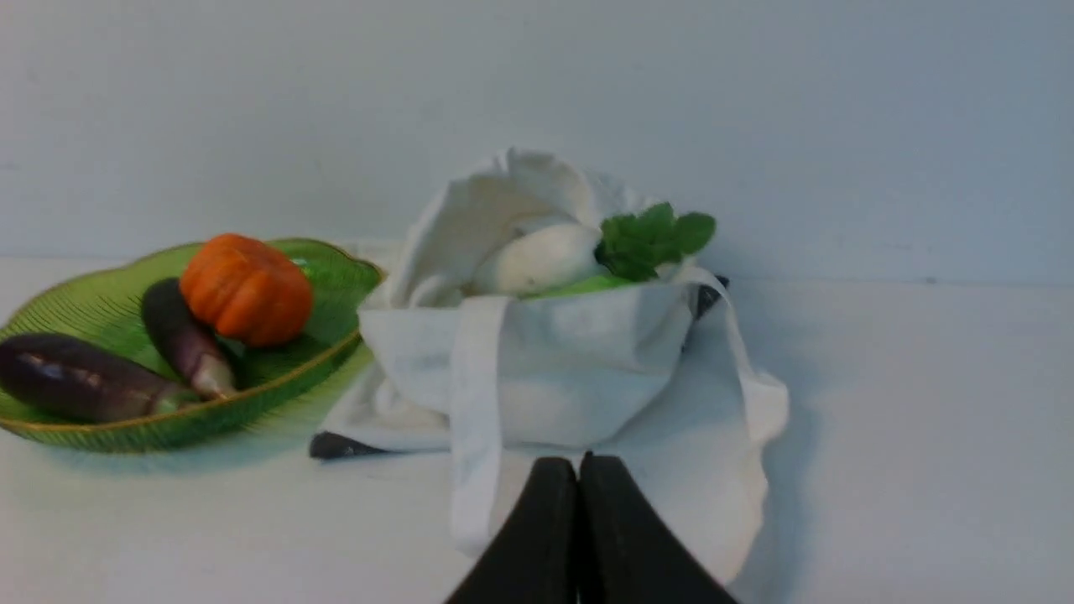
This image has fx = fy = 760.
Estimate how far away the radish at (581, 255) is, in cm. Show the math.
Physical span ≈ 15.9 cm
Edge pixels: (473, 278), (714, 229)
Apparent span = sqrt((714 - 473)^2 + (278 - 229)^2) = 246 px
Depth = focal length * physical span / apparent span = 760 * 15.9 / 246 = 49.1 cm
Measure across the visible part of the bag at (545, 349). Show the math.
Physical span ≈ 21.3 cm
Edge pixels: (383, 449), (694, 259)
Apparent span = sqrt((694 - 383)^2 + (449 - 259)^2) = 364 px
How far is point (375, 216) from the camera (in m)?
0.61
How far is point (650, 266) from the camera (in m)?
0.46
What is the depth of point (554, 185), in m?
0.51
